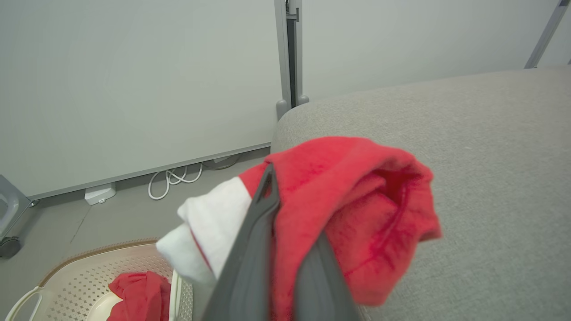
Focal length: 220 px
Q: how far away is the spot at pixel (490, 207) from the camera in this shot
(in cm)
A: The z-distance from the camera to the spot at pixel (490, 207) is 21.5 centimetres.
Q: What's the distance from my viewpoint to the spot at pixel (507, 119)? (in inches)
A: From the viewpoint of this photo, the spot at pixel (507, 119) is 12.8 inches away.
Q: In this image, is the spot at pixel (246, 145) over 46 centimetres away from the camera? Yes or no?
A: yes
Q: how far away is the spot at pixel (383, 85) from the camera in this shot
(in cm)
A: The spot at pixel (383, 85) has a depth from the camera of 80.3 centimetres.
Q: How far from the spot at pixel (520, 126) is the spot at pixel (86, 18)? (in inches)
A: Going straight from the spot at pixel (86, 18) to the spot at pixel (520, 126) covers 34.8 inches.
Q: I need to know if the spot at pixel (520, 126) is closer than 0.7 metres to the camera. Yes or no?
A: yes
